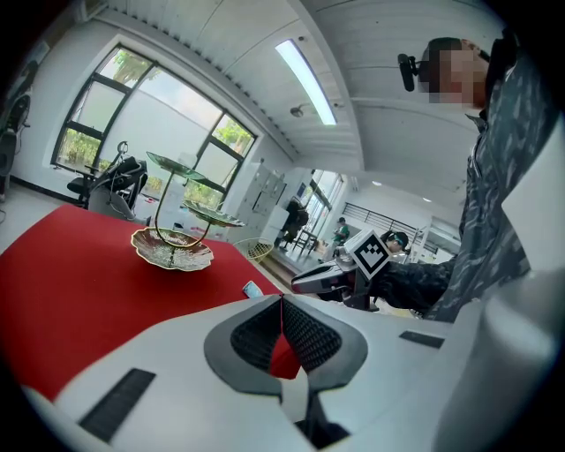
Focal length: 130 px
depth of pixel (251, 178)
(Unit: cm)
Approx. 250 cm

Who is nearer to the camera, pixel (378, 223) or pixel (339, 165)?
Pixel (339, 165)

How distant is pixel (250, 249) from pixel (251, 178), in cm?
Approx. 160 cm

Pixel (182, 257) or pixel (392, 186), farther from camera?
Pixel (392, 186)

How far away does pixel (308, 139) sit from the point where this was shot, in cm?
Approx. 268 cm

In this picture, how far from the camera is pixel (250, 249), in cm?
Approx. 310 cm

